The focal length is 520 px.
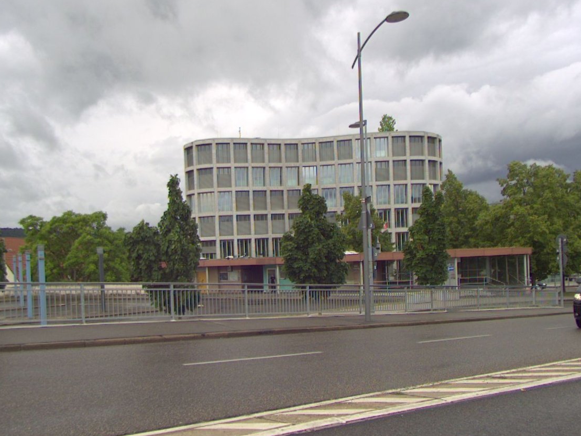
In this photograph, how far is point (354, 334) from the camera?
12.2m

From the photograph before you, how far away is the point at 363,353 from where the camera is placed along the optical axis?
9234 millimetres

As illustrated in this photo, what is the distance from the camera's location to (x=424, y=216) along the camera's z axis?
22825 mm

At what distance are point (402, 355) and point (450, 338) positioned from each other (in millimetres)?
3109

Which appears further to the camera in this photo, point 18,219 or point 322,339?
point 18,219

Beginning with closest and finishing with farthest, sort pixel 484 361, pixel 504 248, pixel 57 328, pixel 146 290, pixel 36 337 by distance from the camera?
pixel 484 361 → pixel 36 337 → pixel 57 328 → pixel 146 290 → pixel 504 248

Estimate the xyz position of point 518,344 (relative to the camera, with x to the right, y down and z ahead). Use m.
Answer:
(4.55, 2.47, 10.91)

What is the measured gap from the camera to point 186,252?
1470 centimetres

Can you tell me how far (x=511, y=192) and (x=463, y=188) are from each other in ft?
27.4

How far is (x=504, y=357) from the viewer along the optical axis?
362 inches

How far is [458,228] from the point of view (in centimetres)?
5421

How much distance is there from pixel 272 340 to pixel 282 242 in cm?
720

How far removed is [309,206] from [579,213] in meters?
42.8

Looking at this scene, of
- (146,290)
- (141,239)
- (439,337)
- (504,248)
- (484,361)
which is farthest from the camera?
(504,248)

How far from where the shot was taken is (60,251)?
57.9 m

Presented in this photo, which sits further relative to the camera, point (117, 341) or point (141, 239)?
point (141, 239)

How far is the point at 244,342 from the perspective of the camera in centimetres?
1017

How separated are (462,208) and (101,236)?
37.7 m

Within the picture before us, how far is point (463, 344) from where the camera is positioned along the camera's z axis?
10.7m

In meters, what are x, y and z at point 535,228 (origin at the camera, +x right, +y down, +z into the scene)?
(19.71, 0.91, 45.05)

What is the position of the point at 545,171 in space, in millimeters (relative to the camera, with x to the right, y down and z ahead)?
(21959, -3809, 48554)

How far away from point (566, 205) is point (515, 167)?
18.7ft

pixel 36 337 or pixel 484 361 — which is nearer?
pixel 484 361
